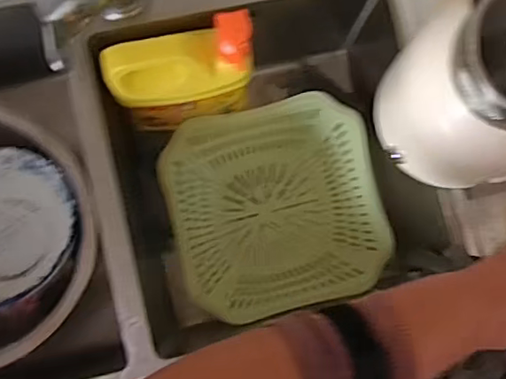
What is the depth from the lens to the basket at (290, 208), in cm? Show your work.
Edges: (172, 236), (377, 184)
Physical span across the view ≈ 27.3 cm
Span in pixels = √((377 − 172)² + (236 − 184)²) = 211 px
Focal length ≈ 580 px
Depth = focal length × physical span ÷ span in pixels = 580 × 27.3 ÷ 211 = 75.0 cm
